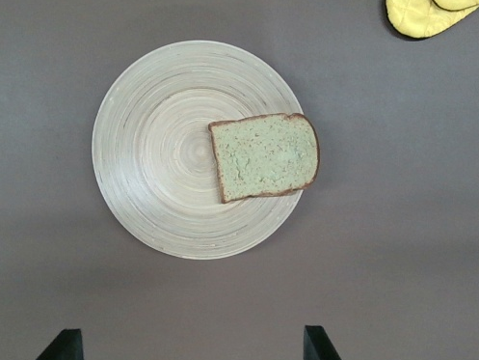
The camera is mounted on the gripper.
the bread seen at (266, 154) how wide
Measure in centimetres.
14.0 cm
How far is the bread seen at (266, 154) from the plate seen at (152, 155)? Measure in centimetres.
16.6 cm
I want to know how far the plate seen at (152, 155) is from the camera. Measure in centimetres.
54.7 cm
